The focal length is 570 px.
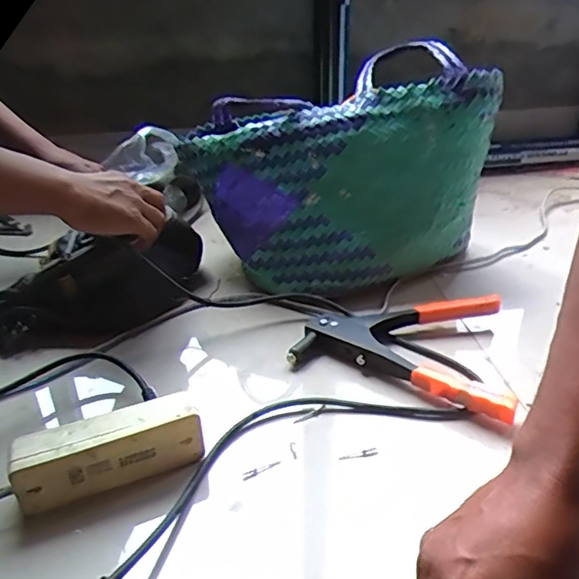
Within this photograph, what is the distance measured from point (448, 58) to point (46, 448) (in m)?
0.67

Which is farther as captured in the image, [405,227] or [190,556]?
[405,227]

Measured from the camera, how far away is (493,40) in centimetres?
118.9

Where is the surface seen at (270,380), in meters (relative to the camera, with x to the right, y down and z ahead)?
(-0.031, 0.154, 0.957)

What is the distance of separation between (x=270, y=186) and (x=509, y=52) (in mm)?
754

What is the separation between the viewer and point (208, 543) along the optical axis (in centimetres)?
54.8

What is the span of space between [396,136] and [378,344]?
27.8 cm

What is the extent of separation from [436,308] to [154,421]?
0.37 meters

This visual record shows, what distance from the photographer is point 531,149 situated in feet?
3.98

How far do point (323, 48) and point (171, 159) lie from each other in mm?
371

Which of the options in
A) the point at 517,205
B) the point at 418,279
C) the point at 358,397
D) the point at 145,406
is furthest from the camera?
the point at 517,205

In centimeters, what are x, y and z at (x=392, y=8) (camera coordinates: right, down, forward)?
(19.7, -54.0, 110.2)

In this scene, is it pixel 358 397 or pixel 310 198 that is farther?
pixel 310 198

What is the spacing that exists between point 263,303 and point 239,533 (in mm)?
278

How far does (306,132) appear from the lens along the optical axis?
2.429 feet

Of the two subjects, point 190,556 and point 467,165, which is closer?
point 190,556

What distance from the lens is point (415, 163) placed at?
2.424 feet

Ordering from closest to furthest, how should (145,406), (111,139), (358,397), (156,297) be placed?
(145,406) < (358,397) < (156,297) < (111,139)

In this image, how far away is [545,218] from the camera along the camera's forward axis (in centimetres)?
101.4

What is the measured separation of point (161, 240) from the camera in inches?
27.23

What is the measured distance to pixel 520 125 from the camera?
1215 mm

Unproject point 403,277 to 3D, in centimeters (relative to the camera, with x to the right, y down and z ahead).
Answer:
(15.9, -1.6, 79.2)

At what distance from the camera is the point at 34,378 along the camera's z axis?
1.989ft
